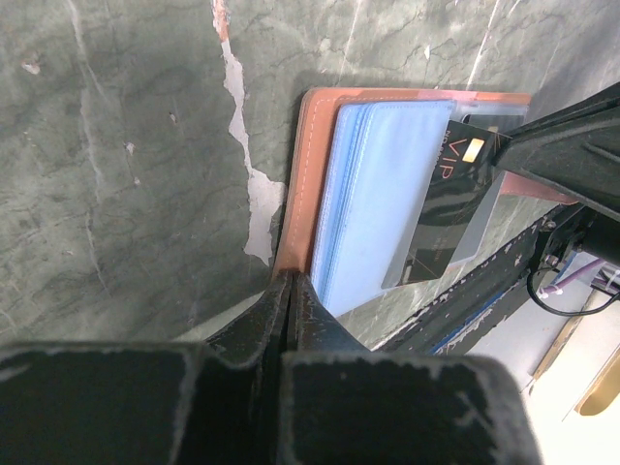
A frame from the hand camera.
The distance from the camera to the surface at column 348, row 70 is 127 mm.
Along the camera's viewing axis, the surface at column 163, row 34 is 89 mm out.
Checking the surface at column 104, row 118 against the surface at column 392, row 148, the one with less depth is the surface at column 104, row 118.
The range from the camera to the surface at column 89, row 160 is 92 mm.
